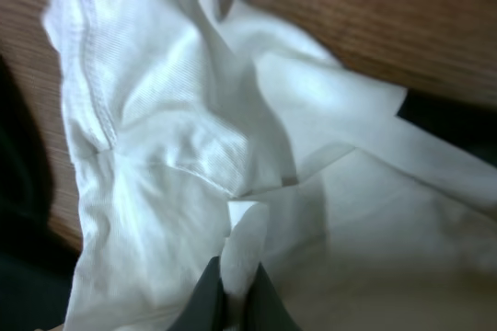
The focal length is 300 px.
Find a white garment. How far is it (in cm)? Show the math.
Location: (220, 115)
Endpoints: (75, 165), (487, 165)
Span in pixels = 487 − 75 = 412 px
Physical span ≈ 18.1 cm
Depth = focal length × physical span / span in pixels = 300 × 18.1 / 412 = 13.2 cm
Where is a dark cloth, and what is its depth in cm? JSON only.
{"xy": [9, 262], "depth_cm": 18.0}
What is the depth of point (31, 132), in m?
0.157
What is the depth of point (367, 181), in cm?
12.3
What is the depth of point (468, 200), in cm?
11.8
